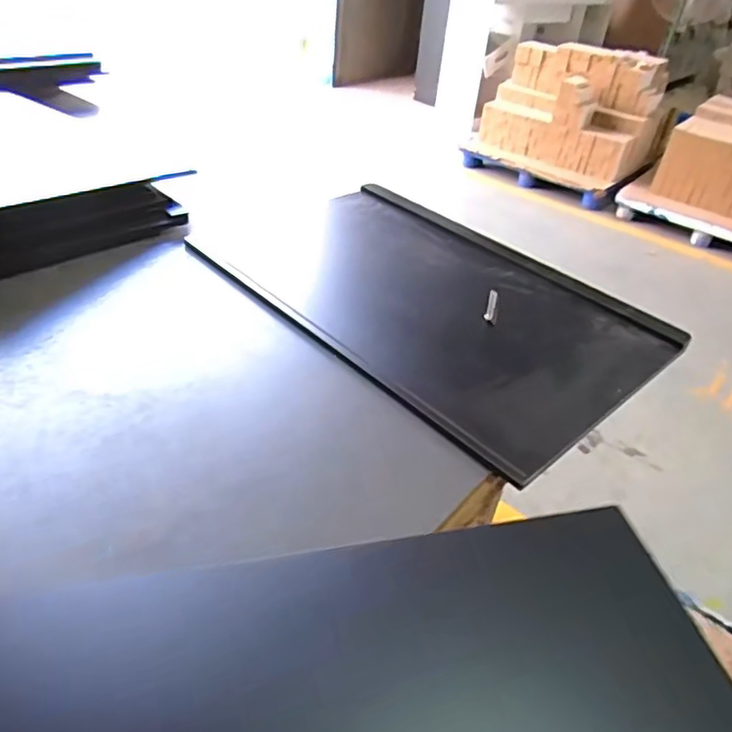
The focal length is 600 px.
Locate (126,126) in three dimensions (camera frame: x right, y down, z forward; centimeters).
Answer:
(-76.6, -76.8, 192.1)

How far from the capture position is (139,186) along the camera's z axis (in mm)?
1134

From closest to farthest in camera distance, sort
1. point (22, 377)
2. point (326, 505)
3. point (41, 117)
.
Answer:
point (326, 505), point (22, 377), point (41, 117)

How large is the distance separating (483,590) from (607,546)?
0.434 feet

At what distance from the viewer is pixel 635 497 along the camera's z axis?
196.8 centimetres

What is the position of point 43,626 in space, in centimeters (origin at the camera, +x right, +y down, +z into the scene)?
(-32.2, 26.1, 60.0)

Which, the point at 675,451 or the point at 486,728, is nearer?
the point at 486,728

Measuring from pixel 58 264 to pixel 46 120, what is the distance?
34.73 inches

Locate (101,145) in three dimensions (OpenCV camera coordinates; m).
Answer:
(-0.772, -0.645, 1.754)

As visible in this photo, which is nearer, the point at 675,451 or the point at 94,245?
the point at 94,245

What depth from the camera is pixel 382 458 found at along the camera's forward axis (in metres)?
0.761

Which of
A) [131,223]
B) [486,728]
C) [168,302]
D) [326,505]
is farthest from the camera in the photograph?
[131,223]

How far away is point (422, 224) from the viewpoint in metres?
1.255

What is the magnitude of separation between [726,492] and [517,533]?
5.681 ft

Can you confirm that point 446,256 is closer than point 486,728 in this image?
No

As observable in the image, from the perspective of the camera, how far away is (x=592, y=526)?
22.79 inches

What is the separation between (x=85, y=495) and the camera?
2.228ft

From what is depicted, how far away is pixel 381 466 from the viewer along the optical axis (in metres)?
0.751

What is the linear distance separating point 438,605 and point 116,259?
0.846 metres

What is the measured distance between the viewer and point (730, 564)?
1940 millimetres

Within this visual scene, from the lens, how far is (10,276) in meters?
1.002

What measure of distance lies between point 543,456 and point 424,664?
28.4 centimetres

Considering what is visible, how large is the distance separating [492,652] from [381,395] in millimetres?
354
